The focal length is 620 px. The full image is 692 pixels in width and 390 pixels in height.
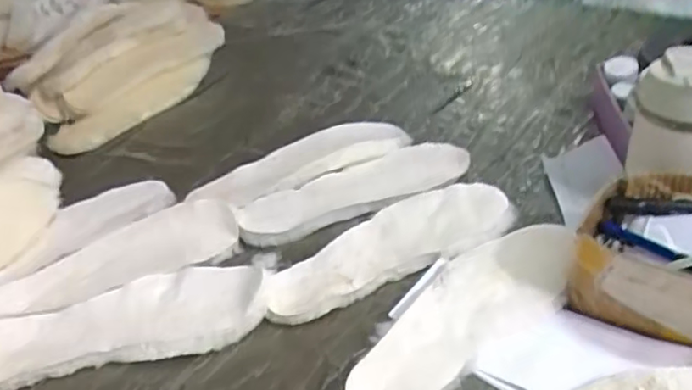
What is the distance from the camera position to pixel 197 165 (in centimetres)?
81.5

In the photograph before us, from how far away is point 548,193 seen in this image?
67.4cm

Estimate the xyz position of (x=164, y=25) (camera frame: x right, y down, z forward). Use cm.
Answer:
(-28.6, -26.8, 97.0)

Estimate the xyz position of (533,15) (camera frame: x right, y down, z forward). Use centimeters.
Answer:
(31.5, -30.1, 103.4)

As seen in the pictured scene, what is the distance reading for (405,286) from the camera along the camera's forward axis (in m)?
0.585

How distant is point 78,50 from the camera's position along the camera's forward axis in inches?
36.86

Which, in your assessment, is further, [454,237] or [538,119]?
[538,119]

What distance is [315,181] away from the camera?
0.708 meters

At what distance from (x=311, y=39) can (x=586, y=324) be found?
72.5cm

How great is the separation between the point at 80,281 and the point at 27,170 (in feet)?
0.575

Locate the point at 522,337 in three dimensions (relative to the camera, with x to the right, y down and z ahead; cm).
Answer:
(14.7, 11.9, 51.2)

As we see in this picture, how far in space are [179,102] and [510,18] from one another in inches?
22.30

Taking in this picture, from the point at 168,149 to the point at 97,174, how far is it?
0.097m

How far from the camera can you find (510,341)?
50.8cm

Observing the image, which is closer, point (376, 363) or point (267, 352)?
point (376, 363)

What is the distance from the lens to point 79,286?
0.611m

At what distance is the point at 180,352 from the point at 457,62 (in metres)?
0.621

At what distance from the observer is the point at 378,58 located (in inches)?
38.86

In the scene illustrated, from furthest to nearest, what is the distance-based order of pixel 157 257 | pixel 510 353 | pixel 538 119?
pixel 538 119 > pixel 157 257 > pixel 510 353

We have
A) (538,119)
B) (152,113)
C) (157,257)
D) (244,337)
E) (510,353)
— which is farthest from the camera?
(152,113)

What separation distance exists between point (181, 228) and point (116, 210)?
0.333 ft

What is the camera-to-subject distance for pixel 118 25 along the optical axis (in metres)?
0.930

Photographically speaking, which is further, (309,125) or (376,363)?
(309,125)
